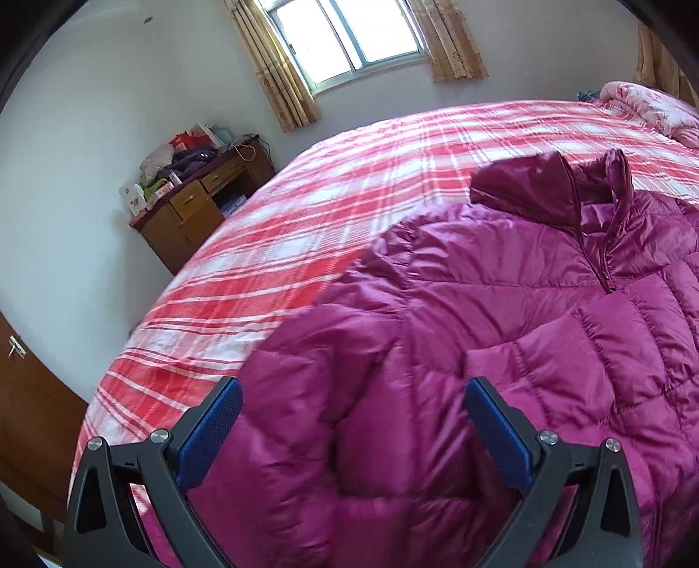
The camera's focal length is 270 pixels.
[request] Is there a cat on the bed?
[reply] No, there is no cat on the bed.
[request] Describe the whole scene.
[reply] This is a bedroom with pale walls, seen from just above a bed with a red and white plaid cover and a magenta puffer jacket spread over it. A wooden desk piled with items stands beyond the bed, near a window with patterned curtains. Two black gripper fingers with blue pads reach in from the bottom of the view.
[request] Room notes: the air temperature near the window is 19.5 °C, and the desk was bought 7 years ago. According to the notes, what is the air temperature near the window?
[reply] The air temperature near the window is 19.5 °C.
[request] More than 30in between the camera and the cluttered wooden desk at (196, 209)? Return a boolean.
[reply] true
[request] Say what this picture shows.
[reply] A purple puffer jacket lies on a bed with a red and white plaid cover, with two dark gripper fingers in front of it.
